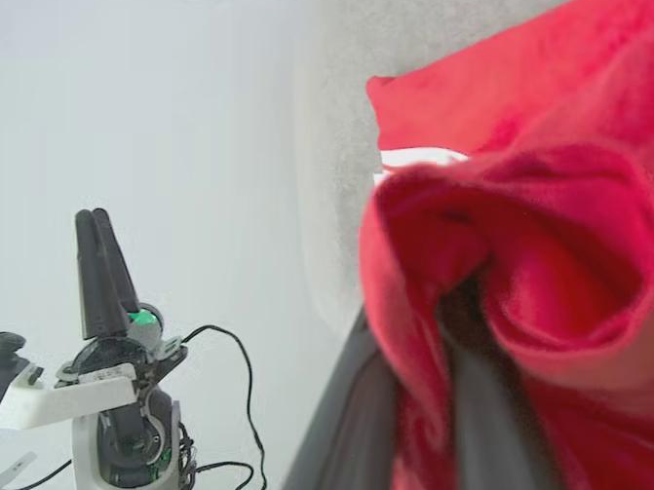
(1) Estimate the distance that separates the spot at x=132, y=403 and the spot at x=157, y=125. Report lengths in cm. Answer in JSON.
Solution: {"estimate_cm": 76.0}
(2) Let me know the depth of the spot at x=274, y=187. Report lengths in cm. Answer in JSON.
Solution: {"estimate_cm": 98.9}
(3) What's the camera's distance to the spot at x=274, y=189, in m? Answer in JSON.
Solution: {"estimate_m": 0.989}
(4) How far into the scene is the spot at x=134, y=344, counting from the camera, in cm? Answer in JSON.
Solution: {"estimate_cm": 34.7}
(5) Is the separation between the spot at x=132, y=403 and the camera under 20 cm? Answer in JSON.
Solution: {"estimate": false}
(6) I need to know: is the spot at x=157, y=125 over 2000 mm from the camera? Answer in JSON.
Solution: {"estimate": false}
